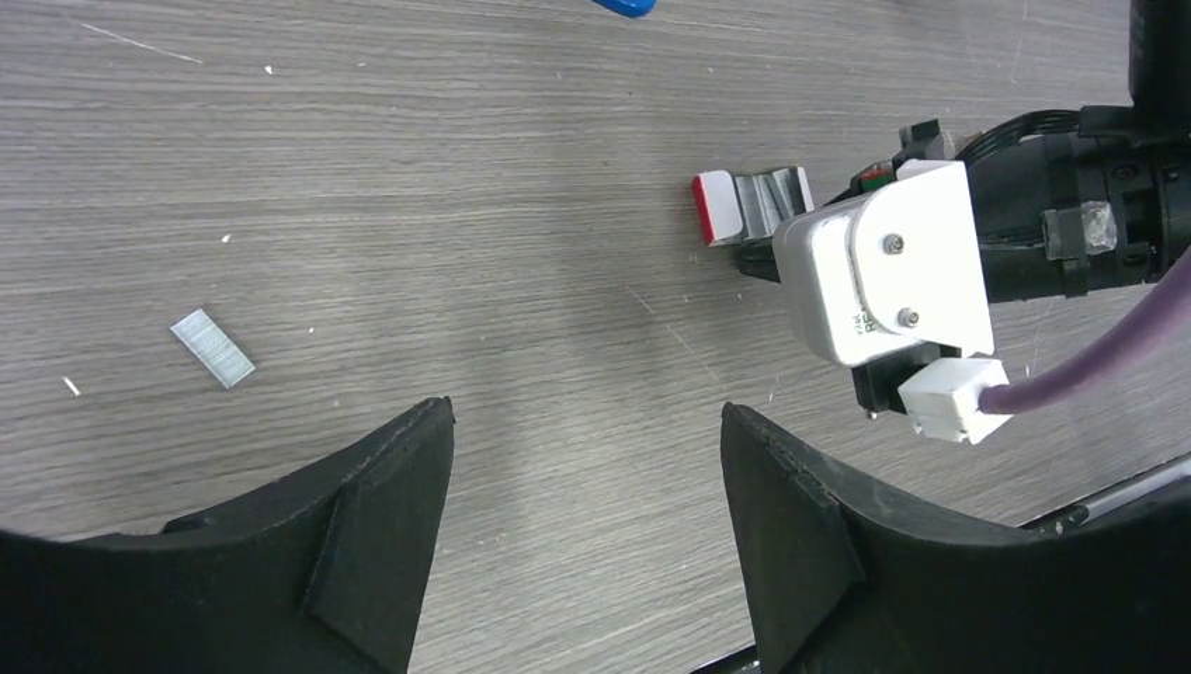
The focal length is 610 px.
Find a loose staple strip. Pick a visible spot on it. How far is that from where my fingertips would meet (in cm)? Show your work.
Where the fingertips would meet: at (584, 413), depth ≈ 14.9 cm
Loose staple strip: at (214, 348), depth ≈ 22.0 cm
Forward = object depth - fingertip depth = 22.0 - 14.9 = 7.1 cm
Right of the fingertips ≈ -13.6 cm
Down from the fingertips ≈ -1.5 cm
Total distance = √(forward² + right² + down²) = √(7.1² + (-13.6)² + (-1.5)²) = 15.4 cm
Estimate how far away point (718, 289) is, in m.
0.319
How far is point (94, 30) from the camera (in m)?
0.219
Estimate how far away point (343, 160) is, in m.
0.249
